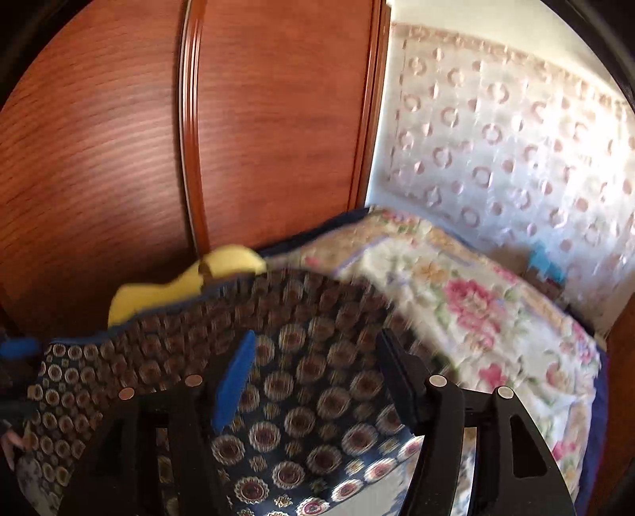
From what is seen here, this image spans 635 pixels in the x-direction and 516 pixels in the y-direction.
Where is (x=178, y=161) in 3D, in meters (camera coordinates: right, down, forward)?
(-0.270, -0.220, 0.400)

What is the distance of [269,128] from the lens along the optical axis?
50.2 cm

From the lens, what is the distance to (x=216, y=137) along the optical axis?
1.407 ft

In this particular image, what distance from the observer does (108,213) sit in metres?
0.344

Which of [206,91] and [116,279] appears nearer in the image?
[206,91]

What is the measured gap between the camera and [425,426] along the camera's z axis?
6.0 cm

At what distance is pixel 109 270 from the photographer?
39.2cm

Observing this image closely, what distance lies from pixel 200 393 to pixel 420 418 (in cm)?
6.9

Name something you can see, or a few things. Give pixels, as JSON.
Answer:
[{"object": "pink-flowered quilt", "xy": [468, 290]}]

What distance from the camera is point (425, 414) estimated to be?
62mm

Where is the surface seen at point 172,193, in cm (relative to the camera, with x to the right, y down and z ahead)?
(-29.1, -16.1, 42.5)

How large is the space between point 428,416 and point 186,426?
71 mm

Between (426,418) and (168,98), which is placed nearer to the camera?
(426,418)

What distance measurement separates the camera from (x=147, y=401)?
61 millimetres

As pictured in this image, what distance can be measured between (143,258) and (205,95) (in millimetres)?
364

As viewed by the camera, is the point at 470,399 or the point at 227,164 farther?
the point at 227,164

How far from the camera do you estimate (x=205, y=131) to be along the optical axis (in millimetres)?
403

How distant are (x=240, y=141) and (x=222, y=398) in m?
0.537
